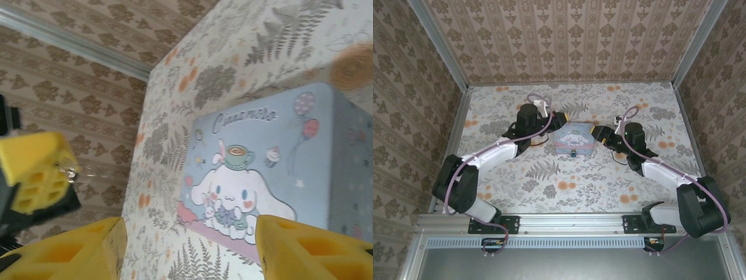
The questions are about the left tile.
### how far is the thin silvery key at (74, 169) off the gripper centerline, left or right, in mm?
89 mm left

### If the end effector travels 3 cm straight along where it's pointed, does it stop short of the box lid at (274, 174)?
Yes

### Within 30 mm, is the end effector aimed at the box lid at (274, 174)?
No

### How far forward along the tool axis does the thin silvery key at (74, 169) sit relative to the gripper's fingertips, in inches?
3.2 in

